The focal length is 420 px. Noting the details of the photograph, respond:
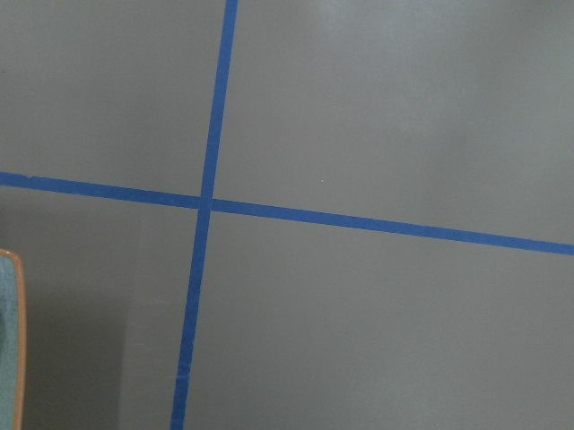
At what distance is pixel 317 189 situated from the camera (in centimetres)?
35.7

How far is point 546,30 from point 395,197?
9.28 inches

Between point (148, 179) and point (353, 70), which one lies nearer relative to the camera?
point (148, 179)

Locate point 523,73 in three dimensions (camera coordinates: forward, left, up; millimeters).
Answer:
(402, -229, 140)

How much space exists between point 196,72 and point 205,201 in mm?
108

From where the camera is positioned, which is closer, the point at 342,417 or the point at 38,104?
the point at 38,104

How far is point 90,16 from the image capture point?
333mm

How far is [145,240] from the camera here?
329mm

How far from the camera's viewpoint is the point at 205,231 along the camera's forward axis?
1.110 ft

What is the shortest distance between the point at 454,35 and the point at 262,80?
0.623ft

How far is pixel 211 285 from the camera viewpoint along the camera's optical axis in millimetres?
336

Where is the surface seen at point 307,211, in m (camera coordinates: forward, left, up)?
(0.355, -0.017, 0.004)

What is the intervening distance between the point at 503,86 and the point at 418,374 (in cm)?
28.0

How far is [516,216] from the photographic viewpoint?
0.391m

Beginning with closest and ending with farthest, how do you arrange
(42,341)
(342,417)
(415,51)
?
1. (42,341)
2. (342,417)
3. (415,51)

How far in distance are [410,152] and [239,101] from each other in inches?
6.21

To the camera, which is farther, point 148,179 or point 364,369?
point 364,369

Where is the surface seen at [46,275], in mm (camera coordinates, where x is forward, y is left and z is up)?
(315, 182, -45)

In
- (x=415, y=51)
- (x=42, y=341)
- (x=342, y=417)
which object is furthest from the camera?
(x=415, y=51)

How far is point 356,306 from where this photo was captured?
1.171ft

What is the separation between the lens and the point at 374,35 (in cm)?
37.6

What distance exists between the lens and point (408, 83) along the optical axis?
0.379 m

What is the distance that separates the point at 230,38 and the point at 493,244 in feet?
0.979
